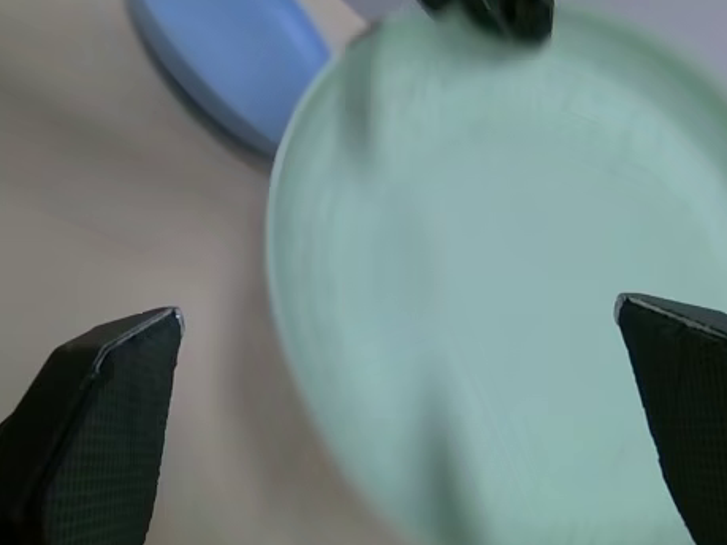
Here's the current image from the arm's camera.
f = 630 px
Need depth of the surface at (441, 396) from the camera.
0.173 m
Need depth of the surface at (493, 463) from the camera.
0.169 m
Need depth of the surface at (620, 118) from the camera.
0.222 m
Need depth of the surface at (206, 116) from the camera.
0.357 m
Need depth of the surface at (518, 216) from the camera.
0.207 m
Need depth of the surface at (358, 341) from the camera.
0.174 m
